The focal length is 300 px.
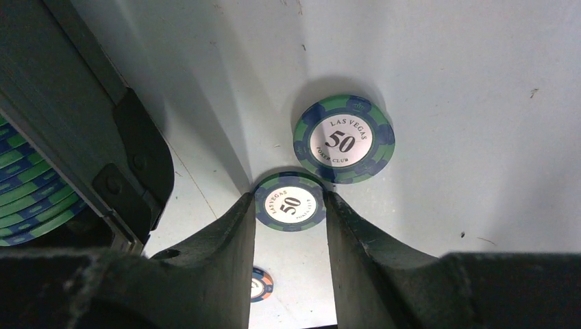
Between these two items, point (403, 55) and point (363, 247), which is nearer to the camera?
point (363, 247)

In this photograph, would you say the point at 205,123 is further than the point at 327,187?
No

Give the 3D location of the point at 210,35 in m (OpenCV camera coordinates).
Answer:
(-0.029, -0.046, 0.103)

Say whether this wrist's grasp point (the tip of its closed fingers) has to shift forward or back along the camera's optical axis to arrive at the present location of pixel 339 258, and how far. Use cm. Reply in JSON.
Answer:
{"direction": "back", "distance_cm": 4.8}

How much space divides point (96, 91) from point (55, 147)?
0.025 m

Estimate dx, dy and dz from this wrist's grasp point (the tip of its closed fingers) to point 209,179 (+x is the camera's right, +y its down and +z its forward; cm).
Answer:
(-4.0, -1.0, -0.6)

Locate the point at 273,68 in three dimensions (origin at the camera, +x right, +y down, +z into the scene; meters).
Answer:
(-0.007, -0.036, 0.111)

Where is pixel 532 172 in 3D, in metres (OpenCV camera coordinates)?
(0.116, 0.003, 0.142)

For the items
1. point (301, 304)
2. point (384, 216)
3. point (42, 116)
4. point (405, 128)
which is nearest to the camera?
point (42, 116)

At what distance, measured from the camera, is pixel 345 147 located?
0.411 feet

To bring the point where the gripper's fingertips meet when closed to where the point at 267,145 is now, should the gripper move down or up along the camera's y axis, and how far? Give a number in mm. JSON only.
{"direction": "up", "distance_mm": 26}

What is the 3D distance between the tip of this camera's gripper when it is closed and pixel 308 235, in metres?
0.031

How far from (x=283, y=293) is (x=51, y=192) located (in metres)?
0.155

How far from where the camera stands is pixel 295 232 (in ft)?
0.548

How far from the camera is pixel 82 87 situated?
0.085 metres

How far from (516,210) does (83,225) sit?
202 mm

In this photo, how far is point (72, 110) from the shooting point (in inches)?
3.14

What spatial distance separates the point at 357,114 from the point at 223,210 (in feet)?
0.281

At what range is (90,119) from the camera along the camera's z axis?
85 millimetres

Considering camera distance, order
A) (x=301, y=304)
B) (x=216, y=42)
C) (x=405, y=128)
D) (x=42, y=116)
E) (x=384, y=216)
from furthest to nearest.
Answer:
(x=301, y=304) → (x=384, y=216) → (x=405, y=128) → (x=216, y=42) → (x=42, y=116)

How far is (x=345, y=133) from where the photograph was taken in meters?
0.121

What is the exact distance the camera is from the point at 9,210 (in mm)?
89

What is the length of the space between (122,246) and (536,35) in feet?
0.522

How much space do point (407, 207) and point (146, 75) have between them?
0.136 metres

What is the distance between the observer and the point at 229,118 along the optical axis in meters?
0.123

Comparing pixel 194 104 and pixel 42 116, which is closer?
pixel 42 116

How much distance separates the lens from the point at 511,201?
6.05 inches
